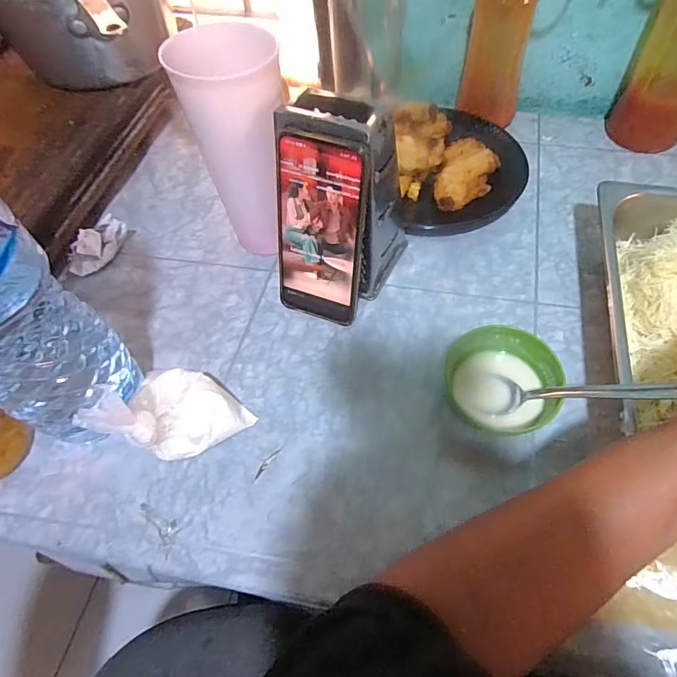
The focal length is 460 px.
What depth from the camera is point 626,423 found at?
305mm

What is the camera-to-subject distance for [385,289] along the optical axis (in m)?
0.46

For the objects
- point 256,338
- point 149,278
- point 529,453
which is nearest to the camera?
point 529,453

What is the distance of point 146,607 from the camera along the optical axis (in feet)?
3.34

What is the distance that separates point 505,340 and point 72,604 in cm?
110.3

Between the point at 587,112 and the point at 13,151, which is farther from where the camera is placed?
the point at 587,112

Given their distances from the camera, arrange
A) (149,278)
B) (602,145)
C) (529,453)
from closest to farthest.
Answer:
(529,453) < (149,278) < (602,145)

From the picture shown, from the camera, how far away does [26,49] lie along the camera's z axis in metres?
0.51

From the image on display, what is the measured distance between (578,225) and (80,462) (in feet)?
1.74

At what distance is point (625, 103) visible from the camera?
1.713ft

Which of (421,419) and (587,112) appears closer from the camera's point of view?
(421,419)

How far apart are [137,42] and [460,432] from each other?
1.721 ft

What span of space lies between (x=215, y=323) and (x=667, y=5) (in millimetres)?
565

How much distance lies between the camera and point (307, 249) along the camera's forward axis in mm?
407

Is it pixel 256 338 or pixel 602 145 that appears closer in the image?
pixel 256 338

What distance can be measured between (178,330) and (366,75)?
1.312 feet

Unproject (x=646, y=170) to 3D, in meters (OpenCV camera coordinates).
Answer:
(0.374, -0.204, 0.522)

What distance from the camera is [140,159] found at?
596 millimetres

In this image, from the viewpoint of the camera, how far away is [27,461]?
395mm

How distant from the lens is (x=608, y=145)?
549mm

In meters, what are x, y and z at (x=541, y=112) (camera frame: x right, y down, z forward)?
(0.280, -0.310, 0.604)

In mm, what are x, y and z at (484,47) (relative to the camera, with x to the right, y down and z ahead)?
(170, -336, 514)

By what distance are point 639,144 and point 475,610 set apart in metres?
0.56
